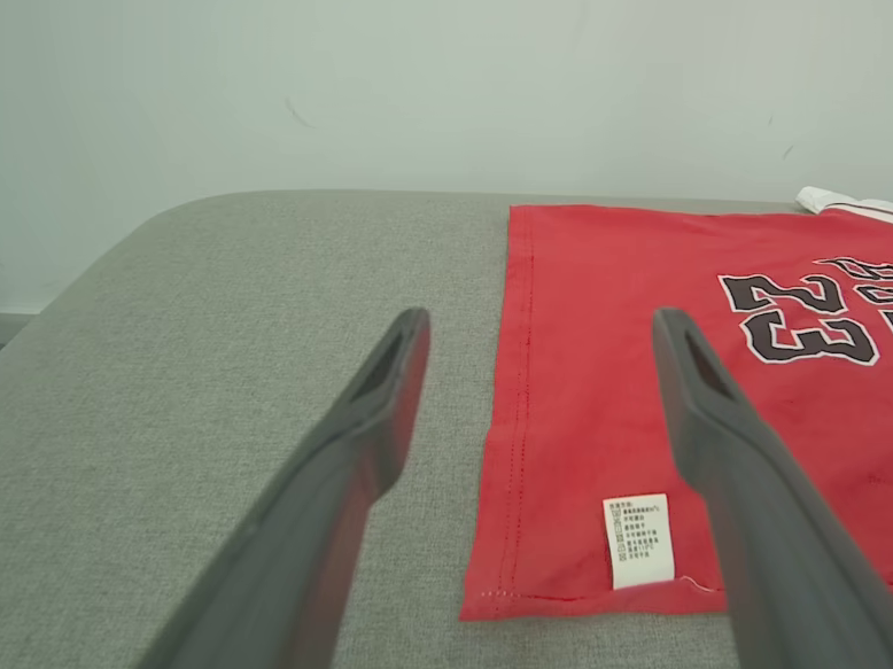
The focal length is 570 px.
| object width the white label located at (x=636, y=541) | 2.5 centimeters |
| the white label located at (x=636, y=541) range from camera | 21.4 centimeters |
